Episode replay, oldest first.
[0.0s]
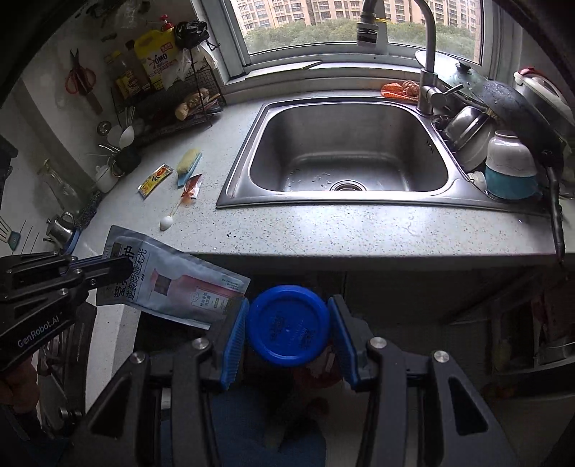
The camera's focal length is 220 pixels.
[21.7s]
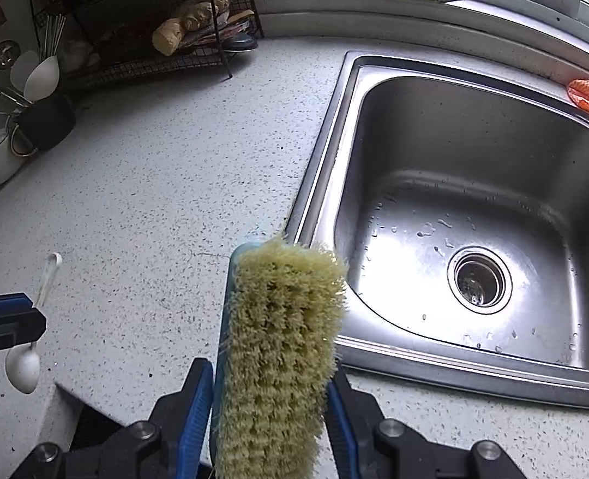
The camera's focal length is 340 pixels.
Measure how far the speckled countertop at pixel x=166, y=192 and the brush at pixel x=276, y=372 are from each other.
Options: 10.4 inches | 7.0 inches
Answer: 10.4 inches
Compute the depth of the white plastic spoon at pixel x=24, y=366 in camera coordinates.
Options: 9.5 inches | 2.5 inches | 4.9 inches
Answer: 4.9 inches
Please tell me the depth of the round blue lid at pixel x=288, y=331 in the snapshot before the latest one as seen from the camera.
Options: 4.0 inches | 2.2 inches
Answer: 4.0 inches
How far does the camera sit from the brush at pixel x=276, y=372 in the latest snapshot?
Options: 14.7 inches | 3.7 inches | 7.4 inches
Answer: 3.7 inches
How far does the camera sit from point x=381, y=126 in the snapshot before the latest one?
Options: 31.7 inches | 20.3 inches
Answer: 20.3 inches
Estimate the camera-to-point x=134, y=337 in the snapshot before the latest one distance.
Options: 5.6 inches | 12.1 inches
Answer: 12.1 inches
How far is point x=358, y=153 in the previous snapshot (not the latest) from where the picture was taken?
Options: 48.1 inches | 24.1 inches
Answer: 24.1 inches
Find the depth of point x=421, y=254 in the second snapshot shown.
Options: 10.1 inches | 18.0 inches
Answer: 18.0 inches
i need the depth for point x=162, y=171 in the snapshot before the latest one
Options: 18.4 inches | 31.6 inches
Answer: 18.4 inches
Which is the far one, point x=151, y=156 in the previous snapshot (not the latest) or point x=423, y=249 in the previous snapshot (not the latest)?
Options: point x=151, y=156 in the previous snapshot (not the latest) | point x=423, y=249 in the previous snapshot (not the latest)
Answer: point x=151, y=156 in the previous snapshot (not the latest)
